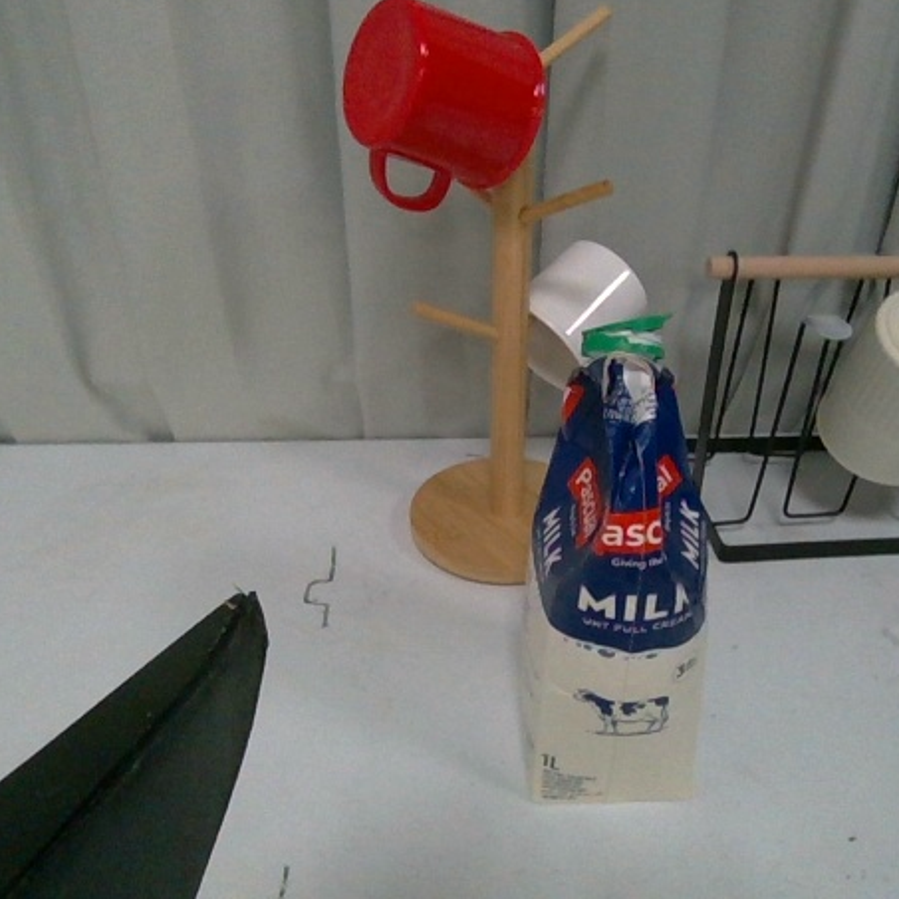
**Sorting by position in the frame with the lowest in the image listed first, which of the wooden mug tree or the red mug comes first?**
the wooden mug tree

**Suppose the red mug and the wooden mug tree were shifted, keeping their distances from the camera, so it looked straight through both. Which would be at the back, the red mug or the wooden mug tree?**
the wooden mug tree

